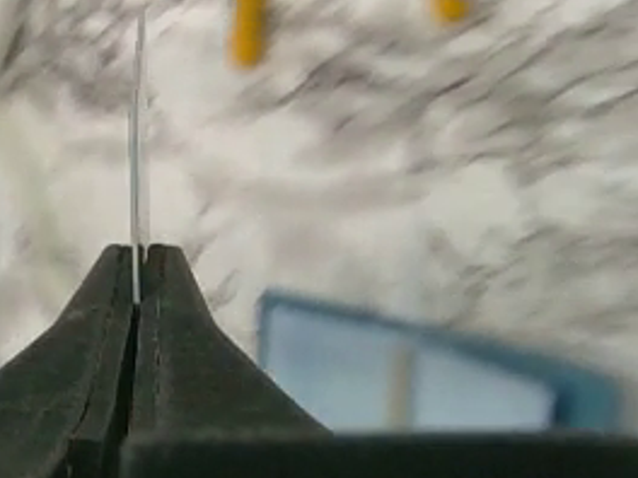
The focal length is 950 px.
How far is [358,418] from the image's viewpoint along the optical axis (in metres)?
0.376

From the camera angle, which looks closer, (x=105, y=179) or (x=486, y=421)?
(x=486, y=421)

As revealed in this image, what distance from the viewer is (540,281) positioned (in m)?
0.341

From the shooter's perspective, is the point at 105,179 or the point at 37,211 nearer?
the point at 105,179

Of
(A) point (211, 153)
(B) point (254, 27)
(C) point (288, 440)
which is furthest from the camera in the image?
(A) point (211, 153)

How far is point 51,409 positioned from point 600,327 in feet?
0.890

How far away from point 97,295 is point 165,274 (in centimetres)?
1.3

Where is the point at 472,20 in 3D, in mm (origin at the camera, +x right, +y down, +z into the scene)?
(55, -80, 348)

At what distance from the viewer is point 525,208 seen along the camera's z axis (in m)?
0.342

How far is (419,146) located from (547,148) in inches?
2.00

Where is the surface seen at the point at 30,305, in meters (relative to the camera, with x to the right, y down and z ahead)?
(-0.167, 0.039, 0.540)

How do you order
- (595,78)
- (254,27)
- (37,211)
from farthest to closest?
(37,211), (254,27), (595,78)

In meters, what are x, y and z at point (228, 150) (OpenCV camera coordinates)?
(-0.042, -0.040, 0.429)

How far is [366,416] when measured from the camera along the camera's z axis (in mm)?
374

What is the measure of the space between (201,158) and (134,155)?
48mm

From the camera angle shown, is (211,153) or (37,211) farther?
(37,211)

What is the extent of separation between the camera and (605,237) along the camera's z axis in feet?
1.069

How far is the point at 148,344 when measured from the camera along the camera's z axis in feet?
0.332

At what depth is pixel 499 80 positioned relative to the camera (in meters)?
0.344

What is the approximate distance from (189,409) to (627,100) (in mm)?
264

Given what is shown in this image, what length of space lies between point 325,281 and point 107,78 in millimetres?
170

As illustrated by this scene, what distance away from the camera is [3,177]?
0.549 m

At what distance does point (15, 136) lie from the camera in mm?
538
